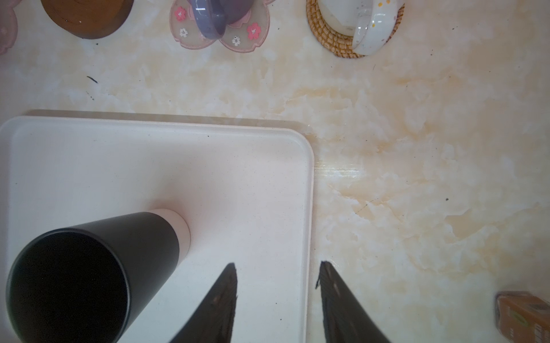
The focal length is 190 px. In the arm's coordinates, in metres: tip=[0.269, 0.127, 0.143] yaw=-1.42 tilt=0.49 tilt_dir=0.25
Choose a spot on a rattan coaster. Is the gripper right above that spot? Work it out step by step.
Rattan coaster: pixel (330, 38)
Going straight down, the gripper lands at: (282, 215)
Gap right in the picture ~ 0.052 m
Gap up in the picture ~ 0.188 m
Picture right, in the arm's axes = (cos(yaw), sin(yaw)) = (cos(-1.42), sin(-1.42)) = (0.150, -0.989)
Picture up, in the arm's axes = (-sin(yaw), cos(yaw)) = (0.989, 0.150)
Move = gap right * picture right + gap up * picture up = 0.052 * (0.150, -0.989) + 0.188 * (0.989, 0.150) = (0.194, -0.023) m
Target = tip + move = (0.269, 0.127) + (0.194, -0.023) = (0.463, 0.104) m
Length of the move = sqrt(0.194**2 + (-0.023)**2) = 0.195 m
Lined up (within 0.02 m)? 0.195 >= 0.02, so no
